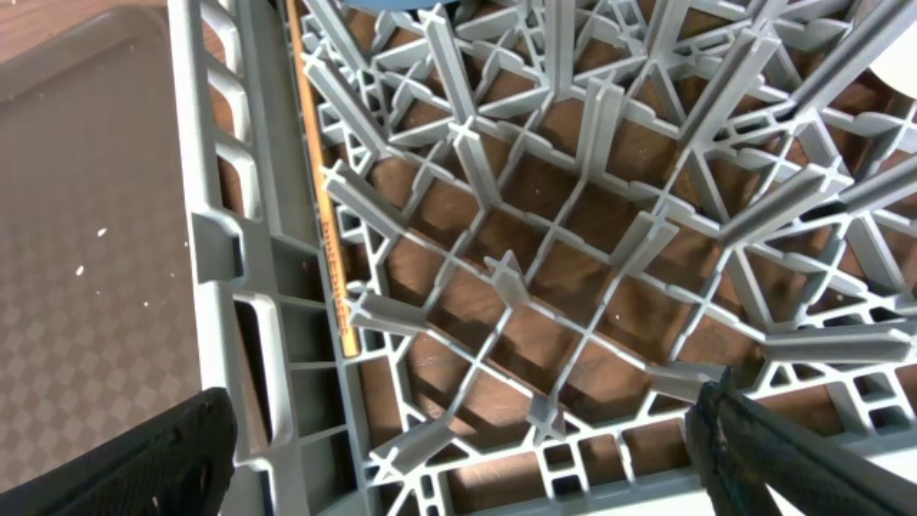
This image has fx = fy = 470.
I need to move sideways to line up with the wooden stick at (307, 101), and the move is 9 cm to the left.
In this image, the depth of the wooden stick at (307, 101) is roughly 27 cm.
To face the wooden stick at (307, 101) head-on, the arm should shift in its camera frame up.
